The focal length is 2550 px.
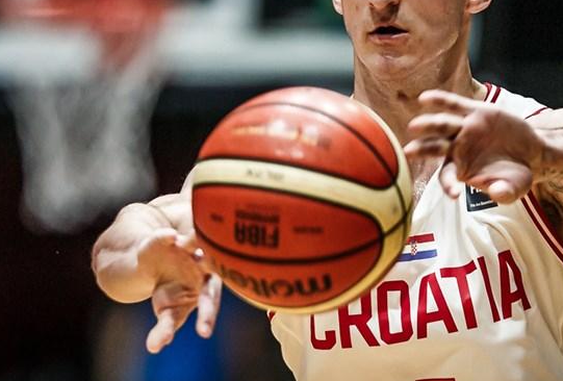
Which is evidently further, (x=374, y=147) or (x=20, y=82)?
(x=20, y=82)

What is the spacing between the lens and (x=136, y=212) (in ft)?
20.8

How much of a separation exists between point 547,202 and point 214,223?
101 centimetres

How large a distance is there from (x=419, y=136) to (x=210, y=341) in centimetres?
1708

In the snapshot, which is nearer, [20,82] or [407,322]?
[407,322]

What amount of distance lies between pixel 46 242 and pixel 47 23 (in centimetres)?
1032

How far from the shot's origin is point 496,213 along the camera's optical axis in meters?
6.02

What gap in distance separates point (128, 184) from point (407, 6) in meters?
10.1

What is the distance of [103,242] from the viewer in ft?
20.5

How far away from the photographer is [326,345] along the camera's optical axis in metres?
6.12

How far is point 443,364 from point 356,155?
0.86 meters

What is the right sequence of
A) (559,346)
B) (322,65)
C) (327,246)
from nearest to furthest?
(327,246) → (559,346) → (322,65)

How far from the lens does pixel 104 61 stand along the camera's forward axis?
573 inches

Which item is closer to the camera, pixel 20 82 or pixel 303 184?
pixel 303 184

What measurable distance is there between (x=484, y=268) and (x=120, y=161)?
9.37 meters

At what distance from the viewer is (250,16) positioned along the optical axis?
14782mm

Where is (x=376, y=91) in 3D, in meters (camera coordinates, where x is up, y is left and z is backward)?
(0.25, -0.24, -6.53)

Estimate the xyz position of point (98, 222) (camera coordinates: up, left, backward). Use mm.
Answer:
(-277, 1600, -22331)

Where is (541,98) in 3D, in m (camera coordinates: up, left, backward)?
(0.64, -1.82, -17.87)

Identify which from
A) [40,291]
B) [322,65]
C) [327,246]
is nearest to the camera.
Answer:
[327,246]

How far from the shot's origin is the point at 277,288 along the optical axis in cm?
524

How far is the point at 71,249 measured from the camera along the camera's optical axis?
2439 centimetres

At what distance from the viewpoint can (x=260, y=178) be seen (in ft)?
17.1
